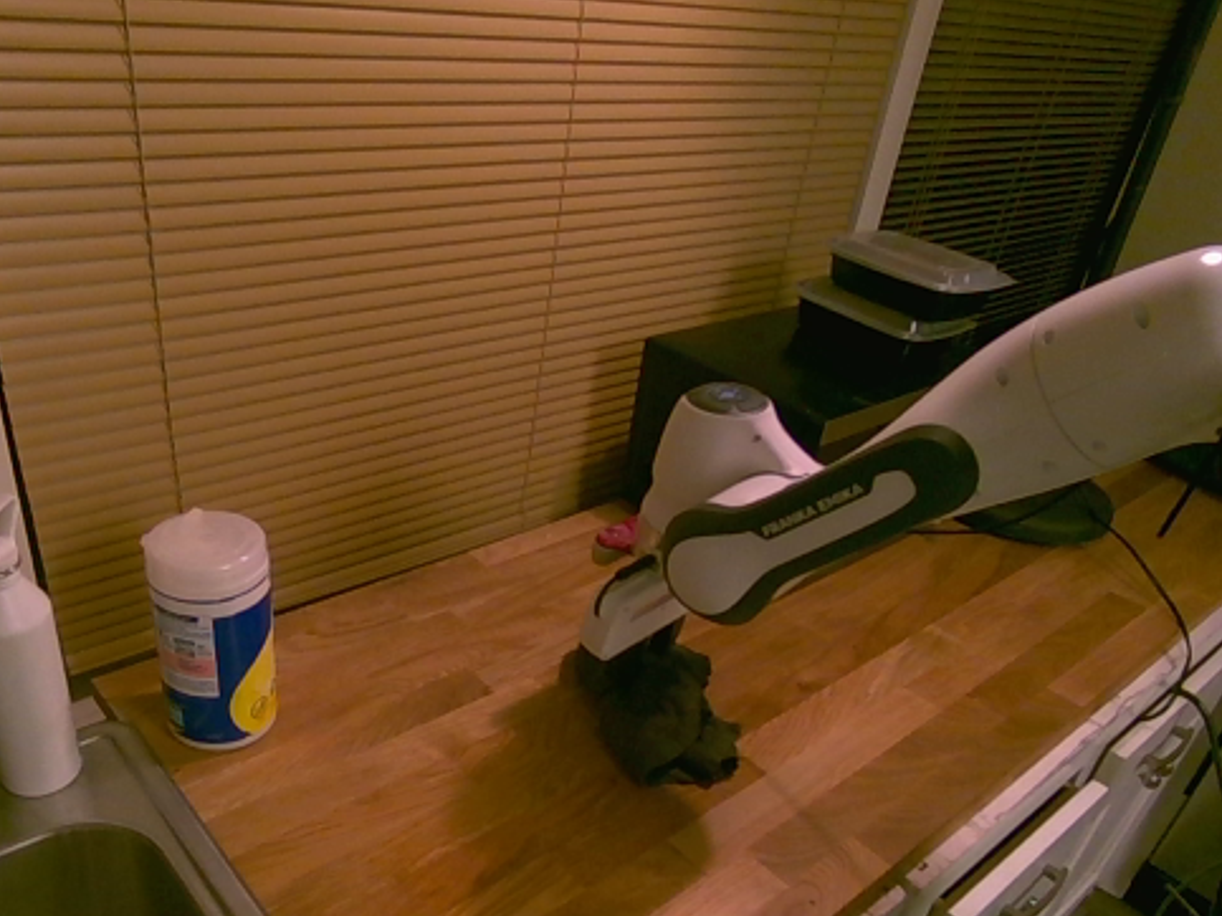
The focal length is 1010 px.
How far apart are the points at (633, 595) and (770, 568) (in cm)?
18.7
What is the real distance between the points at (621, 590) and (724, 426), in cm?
17.8
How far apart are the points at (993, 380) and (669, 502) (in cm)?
30.2
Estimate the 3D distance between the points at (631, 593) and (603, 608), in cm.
2.8
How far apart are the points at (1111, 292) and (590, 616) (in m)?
0.483
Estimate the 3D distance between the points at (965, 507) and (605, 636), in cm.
35.3
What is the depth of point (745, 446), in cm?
82.6
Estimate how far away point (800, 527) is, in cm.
71.2
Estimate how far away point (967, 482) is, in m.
0.638
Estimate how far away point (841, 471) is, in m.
0.683
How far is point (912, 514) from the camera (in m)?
0.661
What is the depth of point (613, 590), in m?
0.906
